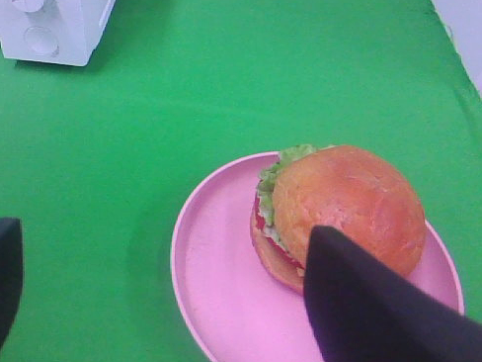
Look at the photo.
The distance separating the burger seen at (x=343, y=206) from the fingertips is 22 cm.
Straight-line range from the fingertips to the pink plate seen at (x=219, y=295): 26 cm.
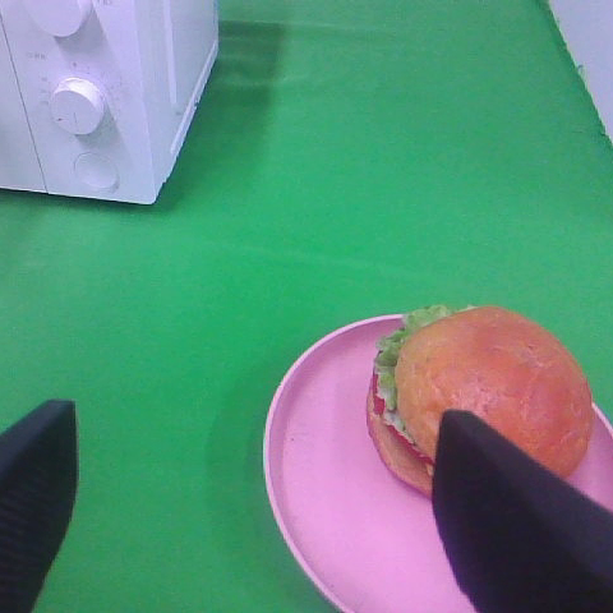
The distance separating the pink plate seen at (x=326, y=498) from the fingertips is 26 cm.
Straight-line range from the fingertips to the burger seen at (x=487, y=391): 21 cm.
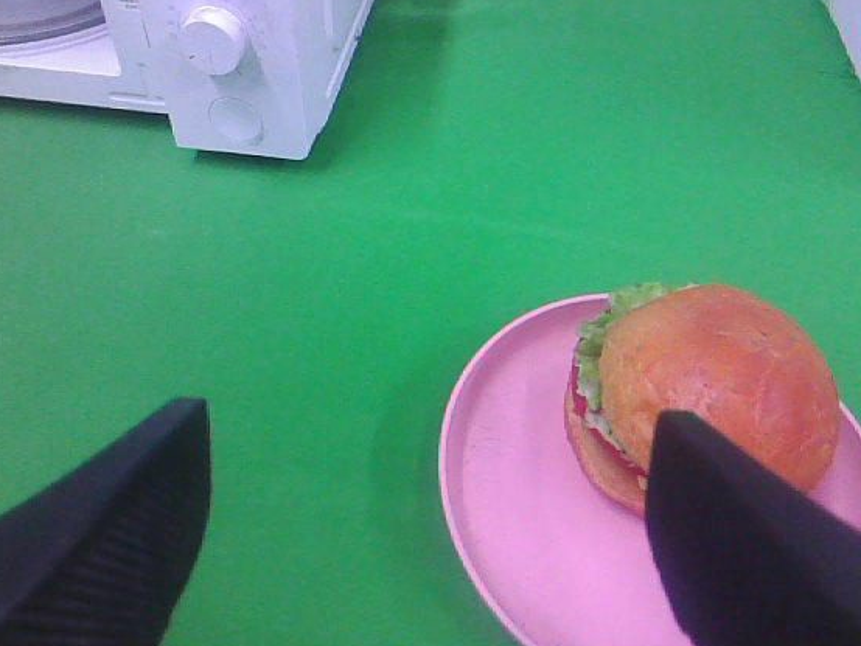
The distance separating the pink plate seen at (x=516, y=496) from the fingertips is 26 cm.
Straight-line range from the fingertips to the burger seen at (x=704, y=390): 21 cm.
